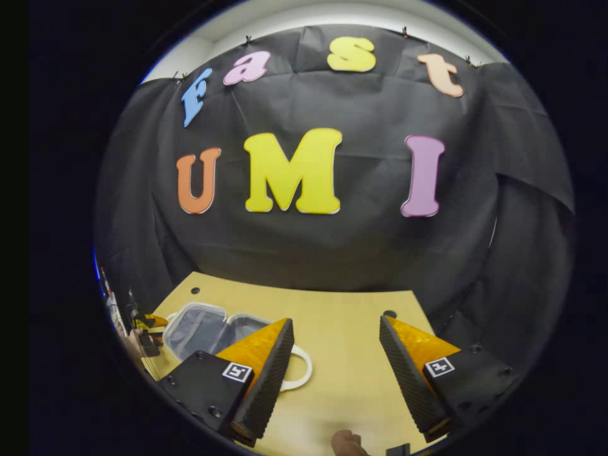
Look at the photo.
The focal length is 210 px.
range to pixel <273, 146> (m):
0.660
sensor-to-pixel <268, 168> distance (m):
0.683
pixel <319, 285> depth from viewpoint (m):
0.783
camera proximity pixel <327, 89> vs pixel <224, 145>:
pixel <327, 89>
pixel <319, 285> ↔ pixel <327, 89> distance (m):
0.831
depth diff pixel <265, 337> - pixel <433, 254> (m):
-0.568
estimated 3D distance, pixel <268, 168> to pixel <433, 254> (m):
0.702
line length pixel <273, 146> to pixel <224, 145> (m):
0.207
